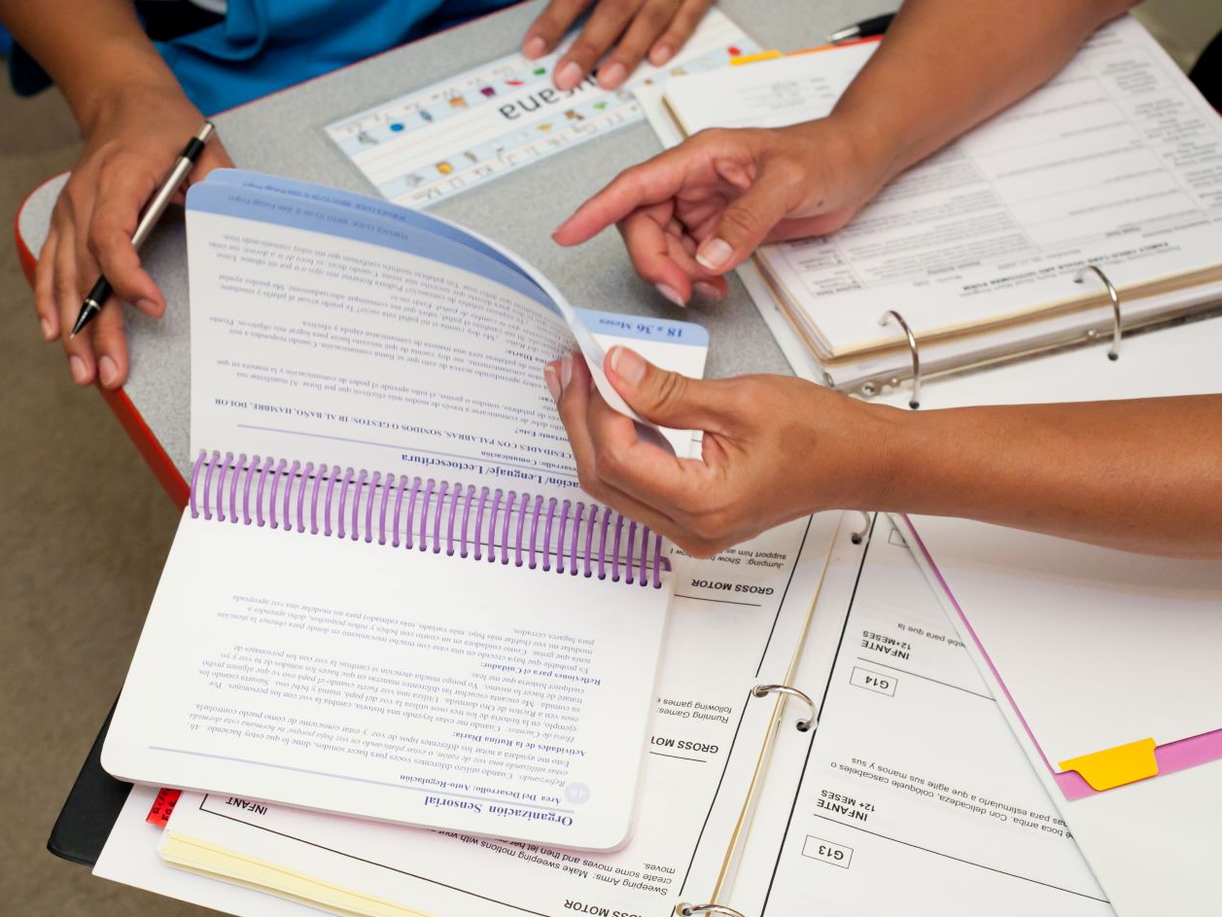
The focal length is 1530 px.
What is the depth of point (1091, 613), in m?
0.59
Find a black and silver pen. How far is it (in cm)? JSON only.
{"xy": [148, 221], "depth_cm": 67.5}
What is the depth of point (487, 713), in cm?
55.1
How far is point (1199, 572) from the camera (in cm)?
60.6
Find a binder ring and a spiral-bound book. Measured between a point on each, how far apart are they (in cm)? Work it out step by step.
Binder ring: pixel (910, 350), depth ≈ 64.8 cm
Spiral-bound book: pixel (396, 532), depth ≈ 58.8 cm
Offset in the image plane ≈ 22.8 cm
Depth offset = 64.8 - 58.8 = 6.0 cm
Straight-line distance = √(offset in the image plane² + depth offset²) = √(22.8² + 6.0²) = 23.6 cm
